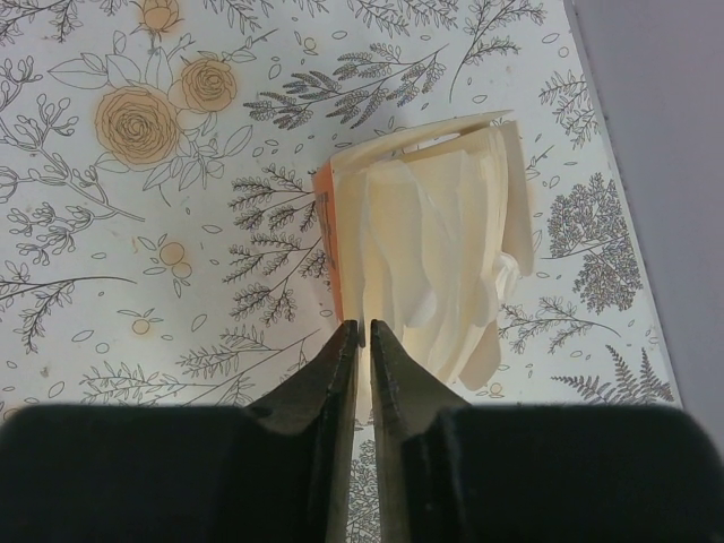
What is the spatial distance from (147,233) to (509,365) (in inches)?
8.80

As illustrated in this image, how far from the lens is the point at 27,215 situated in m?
0.22

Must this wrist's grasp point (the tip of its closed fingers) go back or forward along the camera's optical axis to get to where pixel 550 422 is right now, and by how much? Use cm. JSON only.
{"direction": "back", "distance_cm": 11.7}

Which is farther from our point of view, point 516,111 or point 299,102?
point 516,111

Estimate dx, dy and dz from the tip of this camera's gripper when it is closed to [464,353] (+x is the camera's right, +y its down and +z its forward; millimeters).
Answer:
(37, 9, 12)

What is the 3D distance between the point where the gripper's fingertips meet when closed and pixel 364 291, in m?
0.01

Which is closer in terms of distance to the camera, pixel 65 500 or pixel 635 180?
pixel 65 500

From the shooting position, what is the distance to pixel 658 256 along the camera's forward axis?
0.32m

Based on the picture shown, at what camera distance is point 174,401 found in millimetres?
242

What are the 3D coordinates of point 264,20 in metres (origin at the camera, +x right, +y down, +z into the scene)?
(-0.052, -0.131, 0.225)

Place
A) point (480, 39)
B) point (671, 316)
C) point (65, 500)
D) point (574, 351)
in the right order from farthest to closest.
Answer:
point (671, 316) > point (574, 351) > point (480, 39) > point (65, 500)

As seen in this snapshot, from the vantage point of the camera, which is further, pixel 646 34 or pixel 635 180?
pixel 635 180

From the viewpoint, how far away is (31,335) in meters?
0.22

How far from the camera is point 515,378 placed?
0.28 m

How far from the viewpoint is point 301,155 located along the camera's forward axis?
237mm

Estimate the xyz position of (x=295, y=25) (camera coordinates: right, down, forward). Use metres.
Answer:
(-0.037, -0.130, 0.228)

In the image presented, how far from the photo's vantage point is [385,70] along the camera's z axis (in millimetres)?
239

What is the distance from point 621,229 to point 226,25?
259 millimetres

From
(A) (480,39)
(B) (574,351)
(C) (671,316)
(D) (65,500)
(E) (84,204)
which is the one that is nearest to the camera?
(D) (65,500)

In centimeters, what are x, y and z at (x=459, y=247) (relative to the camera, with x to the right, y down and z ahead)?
(3.1, -1.0, 14.5)

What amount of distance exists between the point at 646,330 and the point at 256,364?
25.4 cm

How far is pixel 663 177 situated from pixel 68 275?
35.6 centimetres

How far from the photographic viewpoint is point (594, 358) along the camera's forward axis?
0.949ft

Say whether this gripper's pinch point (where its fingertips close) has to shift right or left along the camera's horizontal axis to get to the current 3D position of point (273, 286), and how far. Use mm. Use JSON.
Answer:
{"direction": "left", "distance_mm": 49}

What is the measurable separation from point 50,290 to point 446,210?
204 mm

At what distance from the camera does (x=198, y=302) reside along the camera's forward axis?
237 millimetres

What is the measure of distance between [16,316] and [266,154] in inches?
5.92
